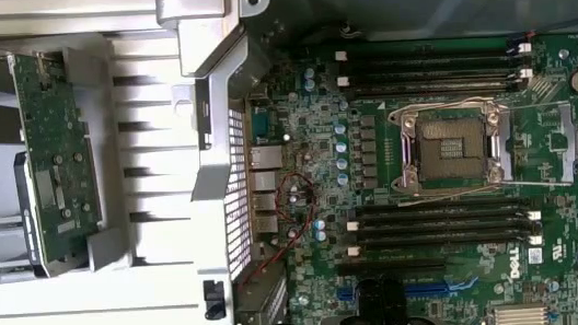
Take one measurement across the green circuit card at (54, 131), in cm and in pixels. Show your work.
Physical size ≈ 15.8 cm
Opposite edges: (43, 58), (75, 267)
Size in the image = √((75 - 43)² + (267 - 58)²) = 211 px
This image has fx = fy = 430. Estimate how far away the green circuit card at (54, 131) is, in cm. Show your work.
Depth = focal length · physical size / size in the image = 430 · 15.8 / 211 = 32.2 cm
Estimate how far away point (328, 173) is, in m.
0.359
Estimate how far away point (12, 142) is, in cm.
33.4
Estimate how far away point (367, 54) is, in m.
0.353
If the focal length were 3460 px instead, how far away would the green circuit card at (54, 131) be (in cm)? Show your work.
Depth = focal length · physical size / size in the image = 3460 · 15.8 / 211 = 259.1 cm
